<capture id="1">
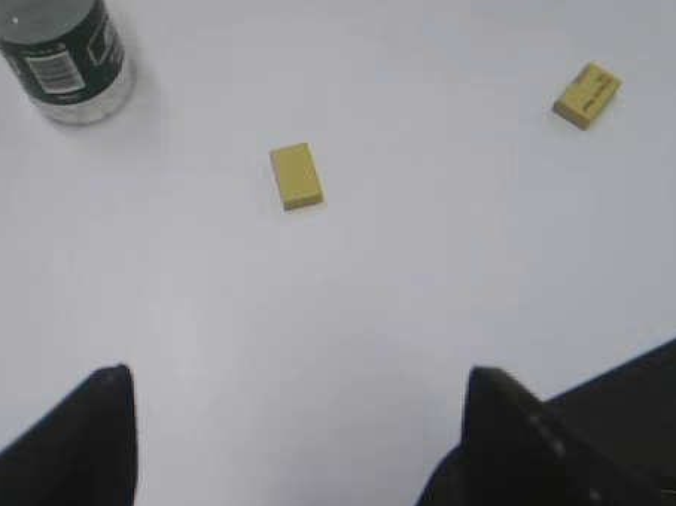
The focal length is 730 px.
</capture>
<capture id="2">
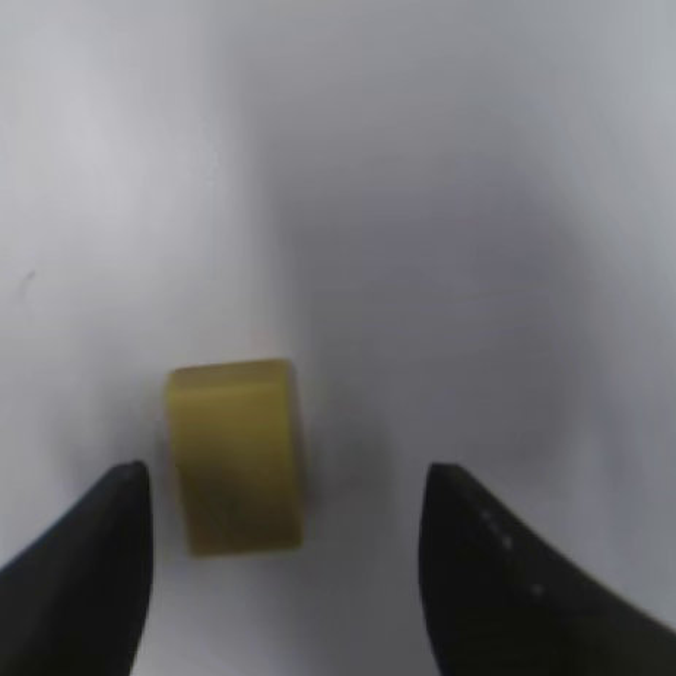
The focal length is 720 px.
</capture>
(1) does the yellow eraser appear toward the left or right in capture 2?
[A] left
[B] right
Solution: A
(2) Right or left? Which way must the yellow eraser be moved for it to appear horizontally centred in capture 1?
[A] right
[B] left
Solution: B
